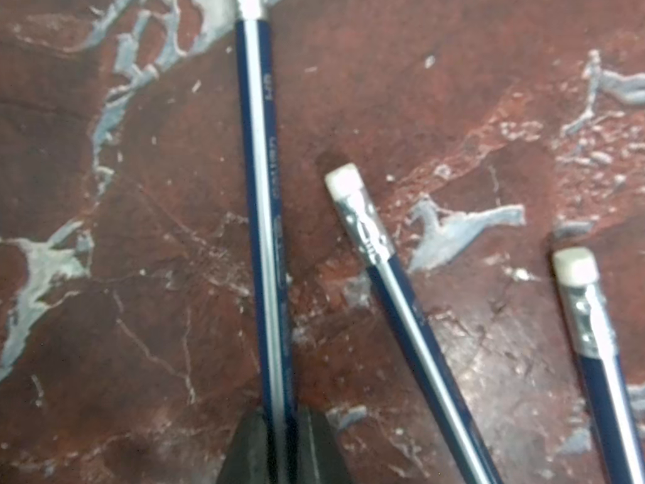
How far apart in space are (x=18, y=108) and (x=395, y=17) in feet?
0.283

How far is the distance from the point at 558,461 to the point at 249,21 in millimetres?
112

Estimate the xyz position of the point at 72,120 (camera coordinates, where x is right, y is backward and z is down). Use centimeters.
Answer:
(-5.7, -8.8, -2.6)

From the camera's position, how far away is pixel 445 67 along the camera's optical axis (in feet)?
0.287

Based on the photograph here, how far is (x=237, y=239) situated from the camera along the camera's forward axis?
94mm

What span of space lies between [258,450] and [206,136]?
0.060 meters

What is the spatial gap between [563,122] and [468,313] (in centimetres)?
4.2

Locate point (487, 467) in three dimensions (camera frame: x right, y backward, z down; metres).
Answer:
(0.035, -0.102, 0.045)

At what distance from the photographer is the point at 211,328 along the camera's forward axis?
0.098 meters

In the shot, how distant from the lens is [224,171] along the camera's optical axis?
0.299ft

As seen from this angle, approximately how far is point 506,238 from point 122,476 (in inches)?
4.10

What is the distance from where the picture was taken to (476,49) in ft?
0.285

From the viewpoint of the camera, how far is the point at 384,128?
90mm

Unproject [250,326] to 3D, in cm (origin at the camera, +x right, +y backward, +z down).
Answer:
(-1.7, -9.8, 1.8)

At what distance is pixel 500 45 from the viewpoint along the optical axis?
8.7 cm

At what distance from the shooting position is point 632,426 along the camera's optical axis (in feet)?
0.326

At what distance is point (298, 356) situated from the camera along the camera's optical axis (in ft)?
0.328

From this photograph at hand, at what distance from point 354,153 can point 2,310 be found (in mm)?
91
